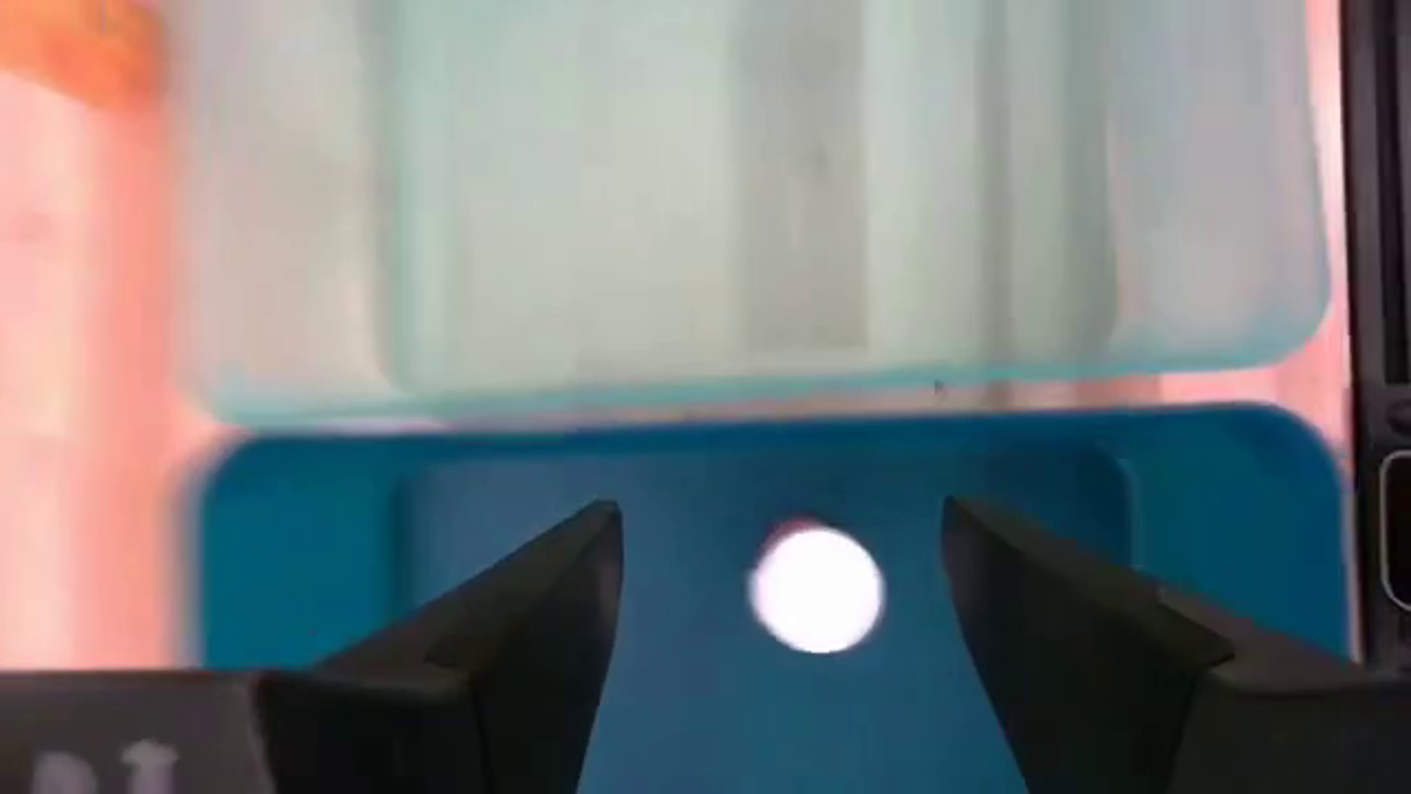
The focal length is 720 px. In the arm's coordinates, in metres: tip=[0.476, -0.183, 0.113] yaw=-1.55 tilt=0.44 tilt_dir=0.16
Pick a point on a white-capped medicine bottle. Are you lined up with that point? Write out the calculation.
White-capped medicine bottle: at (821, 589)
Spot straight below the gripper: (771, 497)
Gap right in the image ≈ 0.010 m
Gap up in the image ≈ -0.017 m
Image right, in the arm's axes = (cos(yaw), sin(yaw)) = (cos(-1.55), sin(-1.55)) = (0.021, -1.000)
Image up, in the arm's axes = (-sin(yaw), cos(yaw)) = (1.000, 0.021)
Move = gap right · image right + gap up · image up = 0.010 · (0.021, -1.000) + (-0.017) · (1.000, 0.021) = (-0.017, -0.010) m
New position = tip + move = (0.476, -0.183) + (-0.017, -0.010) = (0.459, -0.193) m
Length of the move = √((-0.017)² + (-0.010)²) = 0.01972 m
Lined up (within 0.02 m)? 0.01972 < 0.02, so yes
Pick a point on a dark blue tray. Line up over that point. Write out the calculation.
Dark blue tray: at (309, 550)
Spot straight below the gripper: (771, 497)
Gap right in the image ≈ -0.123 m
Gap up in the image ≈ -0.011 m
Image right, in the arm's axes = (cos(yaw), sin(yaw)) = (cos(-1.55), sin(-1.55)) = (0.021, -1.000)
Image up, in the arm's axes = (-sin(yaw), cos(yaw)) = (1.000, 0.021)
Move = gap right · image right + gap up · image up = -0.123 · (0.021, -1.000) + (-0.011) · (1.000, 0.021) = (-0.014, 0.123) m
New position = tip + move = (0.476, -0.183) + (-0.014, 0.123) = (0.462, -0.060) m
Length of the move = √((-0.014)² + 0.123²) = 0.124 m
Lined up already (within 0.02 m)? 0.124 ≥ 0.02, so no
